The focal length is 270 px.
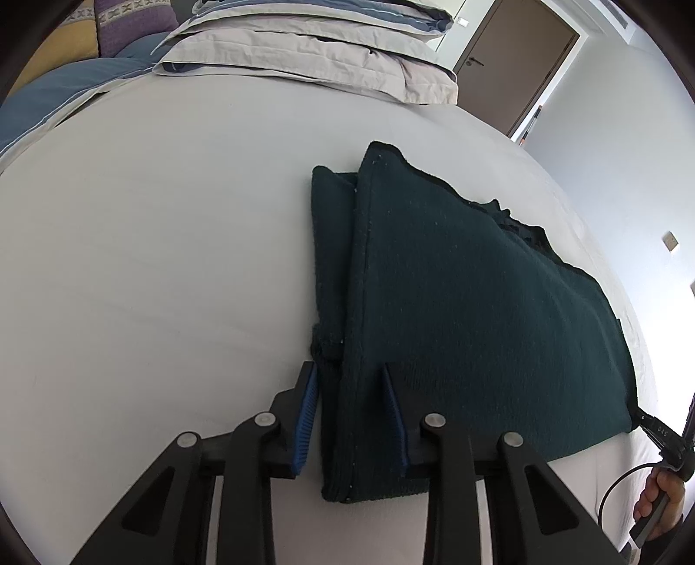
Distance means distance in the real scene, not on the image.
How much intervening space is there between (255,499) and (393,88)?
2.128 feet

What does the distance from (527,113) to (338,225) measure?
127.14 inches

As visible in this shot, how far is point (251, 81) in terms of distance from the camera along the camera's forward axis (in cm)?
34.3

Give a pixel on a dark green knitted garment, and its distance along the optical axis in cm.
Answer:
(469,313), 15.1 cm

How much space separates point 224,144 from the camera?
0.658 ft

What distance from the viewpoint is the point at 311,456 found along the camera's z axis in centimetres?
9.9

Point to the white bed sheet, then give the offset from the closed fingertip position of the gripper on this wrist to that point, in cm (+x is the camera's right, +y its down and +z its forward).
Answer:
[152, 260], offset (-10.9, -5.7, -1.1)

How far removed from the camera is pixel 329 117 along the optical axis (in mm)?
305

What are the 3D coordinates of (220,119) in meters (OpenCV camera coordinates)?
(-0.146, -0.207, 0.228)

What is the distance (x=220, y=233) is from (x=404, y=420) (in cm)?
14.1

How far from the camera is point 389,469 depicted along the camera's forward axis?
0.095m

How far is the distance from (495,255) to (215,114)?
0.341 meters

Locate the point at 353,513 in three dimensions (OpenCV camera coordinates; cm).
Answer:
(0.3, 9.3, 8.9)

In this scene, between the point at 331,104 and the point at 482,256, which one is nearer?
the point at 482,256

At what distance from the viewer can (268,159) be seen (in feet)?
0.669

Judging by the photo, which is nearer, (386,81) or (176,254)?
(176,254)

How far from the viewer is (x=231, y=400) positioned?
0.100m

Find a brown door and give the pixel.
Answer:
(521,57)

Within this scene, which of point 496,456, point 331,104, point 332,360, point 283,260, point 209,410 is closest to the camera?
point 496,456

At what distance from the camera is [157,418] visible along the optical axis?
0.083 metres
